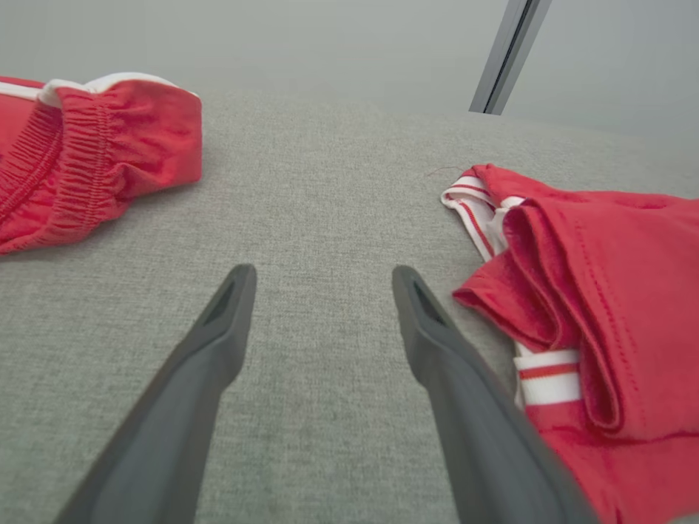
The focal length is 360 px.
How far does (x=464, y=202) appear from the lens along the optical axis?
0.215 m

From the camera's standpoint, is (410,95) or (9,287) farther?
(410,95)

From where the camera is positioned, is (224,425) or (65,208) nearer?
(224,425)

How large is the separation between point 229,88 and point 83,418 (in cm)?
30.0

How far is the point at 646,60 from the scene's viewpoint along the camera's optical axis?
618 millimetres

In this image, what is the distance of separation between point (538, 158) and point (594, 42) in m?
0.502

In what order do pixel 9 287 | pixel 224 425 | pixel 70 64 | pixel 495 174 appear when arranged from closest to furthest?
pixel 224 425, pixel 9 287, pixel 495 174, pixel 70 64

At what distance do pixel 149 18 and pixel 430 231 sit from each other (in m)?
0.644

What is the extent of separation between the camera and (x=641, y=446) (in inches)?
4.86

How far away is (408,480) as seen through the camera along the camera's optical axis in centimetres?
12.0

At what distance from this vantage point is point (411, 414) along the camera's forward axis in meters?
0.134

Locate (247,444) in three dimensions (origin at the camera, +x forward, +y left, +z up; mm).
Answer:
(120, 34, -61)

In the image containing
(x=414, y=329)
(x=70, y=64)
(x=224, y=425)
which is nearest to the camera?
(x=414, y=329)

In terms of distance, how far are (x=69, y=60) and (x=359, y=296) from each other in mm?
767

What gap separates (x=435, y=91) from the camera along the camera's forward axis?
65.9 centimetres

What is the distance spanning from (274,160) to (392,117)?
137mm

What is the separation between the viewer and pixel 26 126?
15.8cm

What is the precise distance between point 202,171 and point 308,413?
0.524 feet

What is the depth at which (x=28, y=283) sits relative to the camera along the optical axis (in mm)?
147

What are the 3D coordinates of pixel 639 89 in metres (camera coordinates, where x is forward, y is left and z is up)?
(0.653, -0.530, 0.315)

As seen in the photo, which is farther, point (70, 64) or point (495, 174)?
point (70, 64)

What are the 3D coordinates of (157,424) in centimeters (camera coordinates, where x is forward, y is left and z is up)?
(6.1, 3.3, -2.8)

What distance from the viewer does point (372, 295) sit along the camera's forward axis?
0.167 meters
